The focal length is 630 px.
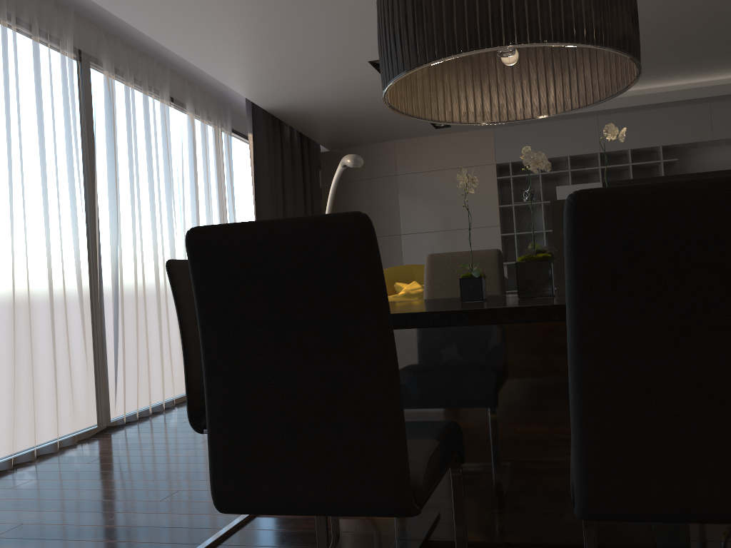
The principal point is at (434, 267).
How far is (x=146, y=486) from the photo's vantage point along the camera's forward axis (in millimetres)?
2809

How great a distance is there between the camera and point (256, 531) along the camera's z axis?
86.3 inches

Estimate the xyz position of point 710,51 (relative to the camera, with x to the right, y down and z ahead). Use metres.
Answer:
(2.44, -1.91, 5.55)

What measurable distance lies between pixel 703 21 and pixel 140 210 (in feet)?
14.7

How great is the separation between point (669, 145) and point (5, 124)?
5817mm

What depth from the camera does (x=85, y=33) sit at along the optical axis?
4.11 m

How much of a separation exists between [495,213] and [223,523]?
5193 mm

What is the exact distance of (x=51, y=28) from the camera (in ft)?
12.5

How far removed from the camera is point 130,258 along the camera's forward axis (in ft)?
14.4

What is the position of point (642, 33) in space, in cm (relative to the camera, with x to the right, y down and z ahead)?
(166, -187, 500)

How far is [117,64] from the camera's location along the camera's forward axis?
4450 millimetres

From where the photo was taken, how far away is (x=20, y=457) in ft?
11.0

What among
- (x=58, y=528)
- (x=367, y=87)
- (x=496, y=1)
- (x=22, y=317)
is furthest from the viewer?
(x=367, y=87)

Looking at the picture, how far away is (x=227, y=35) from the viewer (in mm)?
4039

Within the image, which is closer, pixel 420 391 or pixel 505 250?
pixel 420 391

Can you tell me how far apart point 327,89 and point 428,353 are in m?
3.84

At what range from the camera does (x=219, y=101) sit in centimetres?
594

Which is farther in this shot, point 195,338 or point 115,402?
point 115,402

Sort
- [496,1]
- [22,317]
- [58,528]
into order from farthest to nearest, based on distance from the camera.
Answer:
[22,317] → [58,528] → [496,1]

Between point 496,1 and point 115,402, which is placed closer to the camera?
point 496,1

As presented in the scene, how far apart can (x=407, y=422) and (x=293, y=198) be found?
5.35 m

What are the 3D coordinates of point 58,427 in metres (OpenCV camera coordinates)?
(-2.15, 0.91, 3.58)

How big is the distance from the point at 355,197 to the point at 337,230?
651 cm
